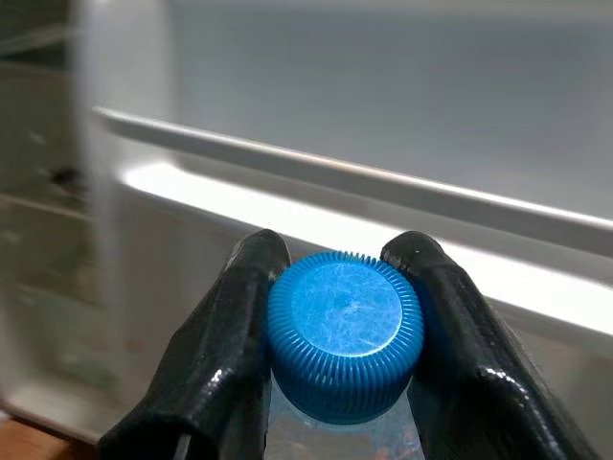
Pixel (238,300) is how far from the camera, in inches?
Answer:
2.7 inches
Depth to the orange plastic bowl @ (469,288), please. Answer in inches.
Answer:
Not found
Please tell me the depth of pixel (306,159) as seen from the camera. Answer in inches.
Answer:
7.3 inches
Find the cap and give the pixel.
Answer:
(345,332)
